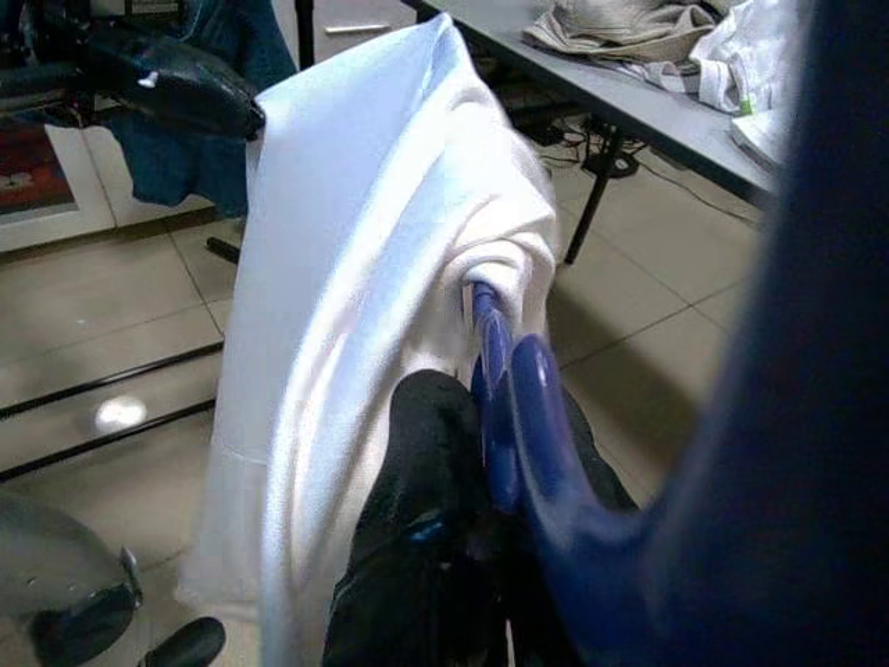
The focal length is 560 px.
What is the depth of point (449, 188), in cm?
12.3
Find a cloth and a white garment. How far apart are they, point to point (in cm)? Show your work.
Cloth: pixel (634, 31), depth ≈ 63.5 cm
White garment: pixel (396, 191), depth ≈ 13.0 cm
Difference in the image plane ≈ 38.5 cm
Depth difference = 63.5 − 13.0 = 50.5 cm
Distance = √(difference in the image plane² + depth difference²) = √(38.5² + 50.5²) = 63.5 cm
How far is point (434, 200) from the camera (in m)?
0.122
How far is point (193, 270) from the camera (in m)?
1.314
